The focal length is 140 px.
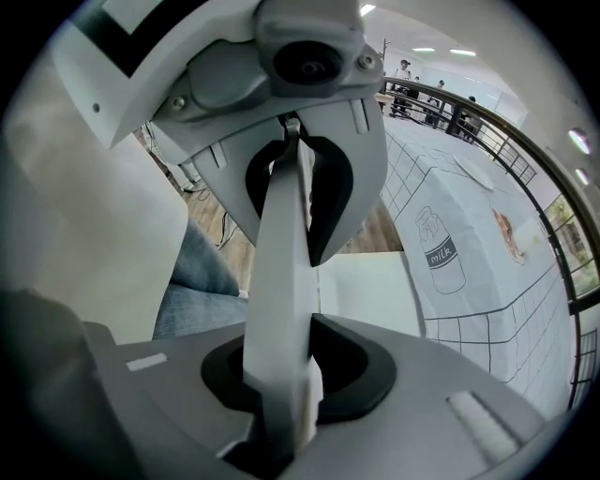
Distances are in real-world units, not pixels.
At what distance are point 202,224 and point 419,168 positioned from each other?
61.26 inches

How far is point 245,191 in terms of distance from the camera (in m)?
0.069

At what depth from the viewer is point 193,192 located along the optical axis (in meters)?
1.508

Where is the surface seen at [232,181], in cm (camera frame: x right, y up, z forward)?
(-3.4, 3.1, 6.4)

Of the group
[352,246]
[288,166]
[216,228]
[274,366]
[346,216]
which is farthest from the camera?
[216,228]

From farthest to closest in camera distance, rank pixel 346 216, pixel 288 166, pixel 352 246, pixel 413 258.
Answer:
pixel 352 246 → pixel 413 258 → pixel 288 166 → pixel 346 216

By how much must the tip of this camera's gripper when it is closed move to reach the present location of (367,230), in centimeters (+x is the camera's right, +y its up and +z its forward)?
(51.7, 15.5, 91.1)

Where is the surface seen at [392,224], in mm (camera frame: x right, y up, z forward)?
(755, 156, 1035)

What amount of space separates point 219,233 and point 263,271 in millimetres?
1276

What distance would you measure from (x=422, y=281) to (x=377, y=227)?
83.0cm

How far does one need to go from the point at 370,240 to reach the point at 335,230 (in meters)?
1.020

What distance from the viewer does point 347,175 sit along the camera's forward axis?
6.5cm

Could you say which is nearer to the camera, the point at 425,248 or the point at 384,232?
the point at 425,248

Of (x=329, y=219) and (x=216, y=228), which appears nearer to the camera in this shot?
(x=329, y=219)

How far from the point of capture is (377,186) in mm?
67

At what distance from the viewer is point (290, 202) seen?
0.287 feet

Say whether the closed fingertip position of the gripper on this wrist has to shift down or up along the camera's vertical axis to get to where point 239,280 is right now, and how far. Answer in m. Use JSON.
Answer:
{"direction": "down", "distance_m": 0.204}

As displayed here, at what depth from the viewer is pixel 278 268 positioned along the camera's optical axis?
62 mm

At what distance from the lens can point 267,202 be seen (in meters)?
0.090

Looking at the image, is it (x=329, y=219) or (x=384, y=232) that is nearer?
(x=329, y=219)

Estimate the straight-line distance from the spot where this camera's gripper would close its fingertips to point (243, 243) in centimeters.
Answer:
105.5

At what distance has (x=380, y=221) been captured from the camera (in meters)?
1.048

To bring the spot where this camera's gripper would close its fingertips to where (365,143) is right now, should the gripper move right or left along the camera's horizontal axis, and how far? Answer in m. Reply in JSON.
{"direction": "right", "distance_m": 0.037}

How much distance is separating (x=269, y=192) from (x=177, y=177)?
2.204 metres

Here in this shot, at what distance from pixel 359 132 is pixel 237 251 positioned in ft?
3.638

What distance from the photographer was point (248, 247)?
3.413 ft

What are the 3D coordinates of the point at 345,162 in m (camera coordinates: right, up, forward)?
(0.022, 0.039, 0.061)
